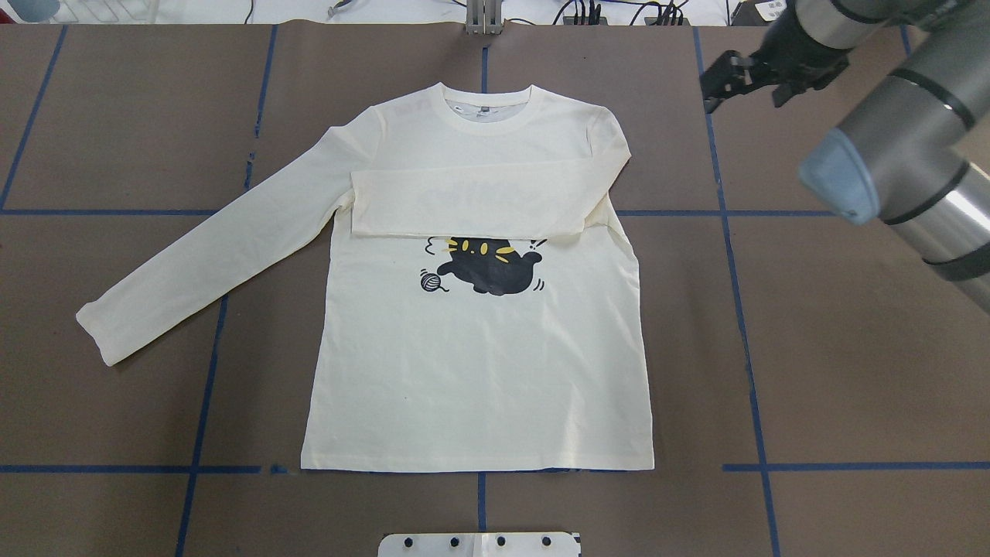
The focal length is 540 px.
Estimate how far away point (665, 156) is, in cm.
93.9
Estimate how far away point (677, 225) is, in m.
0.894
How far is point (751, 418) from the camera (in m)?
0.787
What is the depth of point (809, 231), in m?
0.894
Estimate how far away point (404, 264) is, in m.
0.861
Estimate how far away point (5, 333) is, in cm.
82.0
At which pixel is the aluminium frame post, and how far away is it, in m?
(483, 17), 0.990 m
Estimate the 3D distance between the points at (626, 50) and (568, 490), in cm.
78.8
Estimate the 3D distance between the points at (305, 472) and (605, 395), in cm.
43.9
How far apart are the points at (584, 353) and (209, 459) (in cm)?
55.6
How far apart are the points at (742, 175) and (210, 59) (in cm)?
98.4
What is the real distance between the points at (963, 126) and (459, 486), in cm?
66.5
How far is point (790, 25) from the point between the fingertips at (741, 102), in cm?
16.2
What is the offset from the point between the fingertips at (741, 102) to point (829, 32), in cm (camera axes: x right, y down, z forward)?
-0.8, 0.0, -19.4
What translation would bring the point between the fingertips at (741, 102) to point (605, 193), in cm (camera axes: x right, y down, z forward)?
-13.0, 8.3, 20.5
